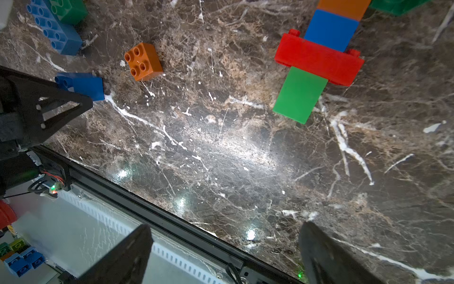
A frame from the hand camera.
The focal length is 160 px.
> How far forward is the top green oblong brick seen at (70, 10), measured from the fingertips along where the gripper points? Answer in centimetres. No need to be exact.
18 centimetres more.
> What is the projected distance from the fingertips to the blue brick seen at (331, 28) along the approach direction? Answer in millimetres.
Close to 81 millimetres.
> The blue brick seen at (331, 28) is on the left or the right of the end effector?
For the blue brick seen at (331, 28), it's right.
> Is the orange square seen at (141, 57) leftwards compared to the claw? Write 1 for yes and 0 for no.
1
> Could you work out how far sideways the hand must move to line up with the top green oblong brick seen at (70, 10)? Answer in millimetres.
I'd say 200 millimetres to the left.
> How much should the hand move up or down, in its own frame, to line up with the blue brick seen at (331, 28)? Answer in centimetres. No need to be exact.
It's 11 centimetres up.
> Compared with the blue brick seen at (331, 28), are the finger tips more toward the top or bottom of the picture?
The finger tips are nearer the bottom of the picture than the blue brick seen at (331, 28).
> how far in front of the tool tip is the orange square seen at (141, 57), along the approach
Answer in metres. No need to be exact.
Something like 0.15 metres.
